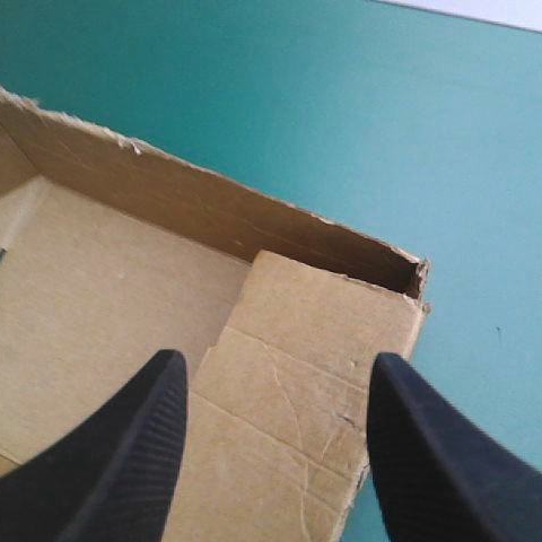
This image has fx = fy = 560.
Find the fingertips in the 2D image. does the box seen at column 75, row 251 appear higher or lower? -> Higher.
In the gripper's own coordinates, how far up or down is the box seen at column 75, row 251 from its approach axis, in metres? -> 0.070 metres down.
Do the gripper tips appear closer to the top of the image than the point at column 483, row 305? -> No.
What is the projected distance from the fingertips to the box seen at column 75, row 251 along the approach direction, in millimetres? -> 262 millimetres.
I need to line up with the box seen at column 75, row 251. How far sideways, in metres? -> 0.139 metres to the left.
